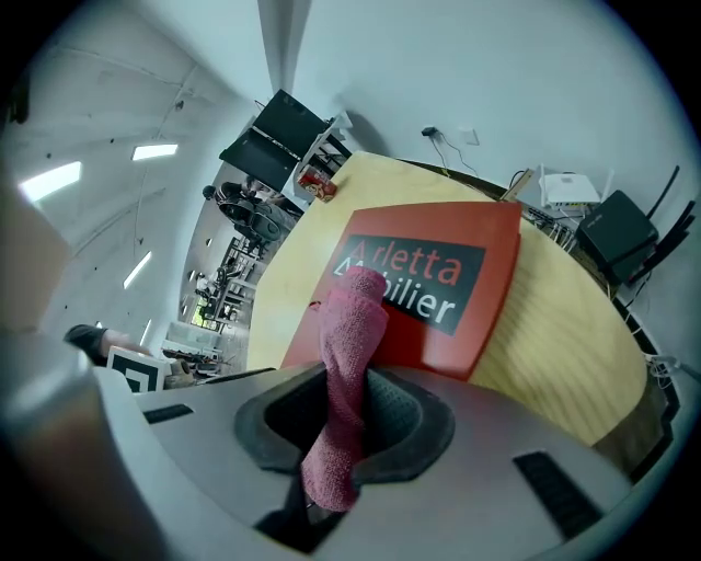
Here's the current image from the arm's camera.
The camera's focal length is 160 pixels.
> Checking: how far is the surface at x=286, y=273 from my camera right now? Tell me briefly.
From where the picture was taken, the surface at x=286, y=273 is about 15.7 inches away.
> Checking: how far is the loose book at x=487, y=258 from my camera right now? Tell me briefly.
From the viewpoint of this photo, the loose book at x=487, y=258 is 2.9 inches away.
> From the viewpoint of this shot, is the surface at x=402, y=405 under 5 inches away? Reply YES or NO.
YES
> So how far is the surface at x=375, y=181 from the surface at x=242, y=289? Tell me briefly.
The estimated distance from the surface at x=242, y=289 to the surface at x=375, y=181 is 188.0 inches.
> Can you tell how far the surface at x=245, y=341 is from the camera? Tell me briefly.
Along the camera's viewing axis, the surface at x=245, y=341 is 113.9 inches out.
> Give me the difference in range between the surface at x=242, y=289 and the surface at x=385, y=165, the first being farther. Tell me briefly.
The depth of the surface at x=242, y=289 exceeds that of the surface at x=385, y=165 by 147.7 inches.
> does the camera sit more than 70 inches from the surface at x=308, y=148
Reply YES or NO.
NO
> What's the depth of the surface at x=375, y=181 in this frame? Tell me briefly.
The range from the camera to the surface at x=375, y=181 is 10.2 inches.
